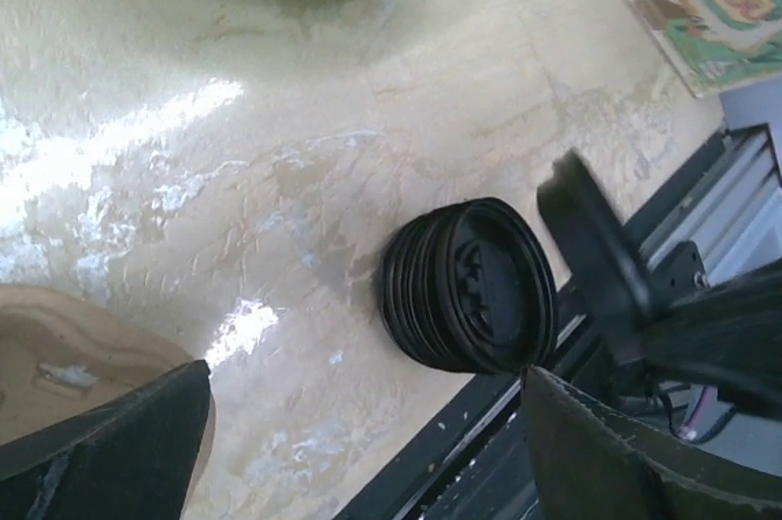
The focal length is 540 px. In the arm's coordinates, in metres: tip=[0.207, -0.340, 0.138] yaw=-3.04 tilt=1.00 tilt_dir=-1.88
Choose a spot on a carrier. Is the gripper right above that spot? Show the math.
Carrier: pixel (28, 356)
Going straight down, the gripper lands at: (233, 350)
Gap right in the image ≈ -0.081 m
Gap up in the image ≈ 0.001 m
Image right, in the arm's axes = (cos(yaw), sin(yaw)) = (cos(-3.04), sin(-3.04)) = (-0.995, -0.101)
Image up, in the arm's axes = (-sin(yaw), cos(yaw)) = (0.101, -0.995)
Move = gap right × image right + gap up × image up = -0.081 × (-0.995, -0.101) + 0.001 × (0.101, -0.995) = (0.081, 0.007) m
New position = tip + move = (0.207, -0.340) + (0.081, 0.007) = (0.288, -0.333) m
Length of the move = √(0.081² + 0.007²) = 0.081 m
Lined up (within 0.02 m)? 0.081 ≥ 0.02, so no
